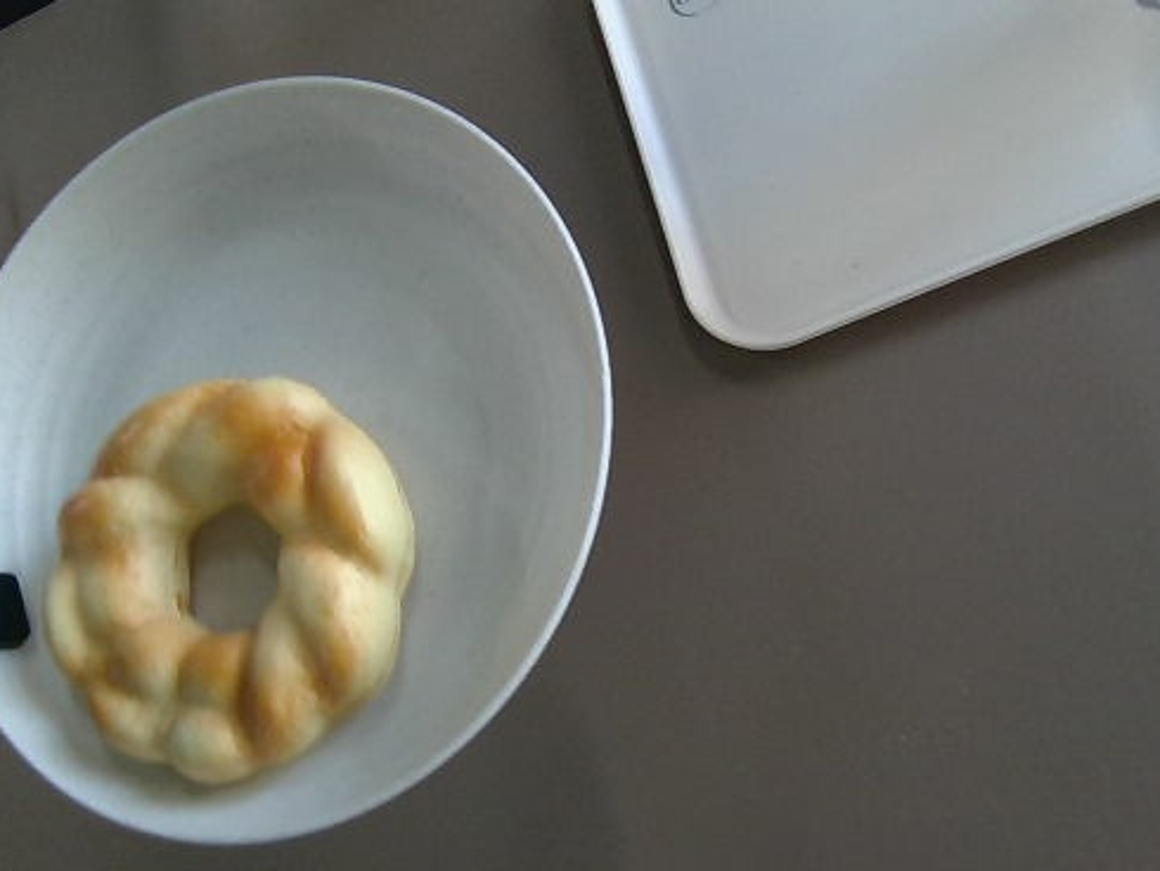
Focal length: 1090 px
Jaw opening for the donut? Reply in plain English.
The breadth of the donut is about 3.0 in.

